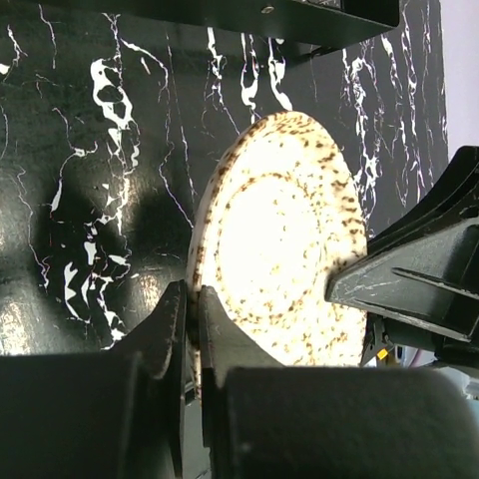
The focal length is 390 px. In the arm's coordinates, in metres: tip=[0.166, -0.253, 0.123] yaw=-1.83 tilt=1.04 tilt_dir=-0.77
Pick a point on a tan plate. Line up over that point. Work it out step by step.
Tan plate: at (280, 222)
Spot straight below the gripper: (77, 271)
Gap right in the picture ≈ 0.046 m
Gap up in the picture ≈ 0.029 m
Picture right, in the arm's axes = (cos(yaw), sin(yaw)) = (cos(-1.83), sin(-1.83)) = (-0.256, -0.967)
Picture up, in the arm's axes = (-sin(yaw), cos(yaw)) = (0.967, -0.256)
Move = gap right * picture right + gap up * picture up = 0.046 * (-0.256, -0.967) + 0.029 * (0.967, -0.256) = (0.016, -0.052) m
New position = tip + move = (0.166, -0.253) + (0.016, -0.052) = (0.182, -0.305) m
Length of the move = sqrt(0.016^2 + (-0.052)^2) = 0.054 m
Lined up before the move (within 0.02 m)? 0.054 >= 0.02, so no
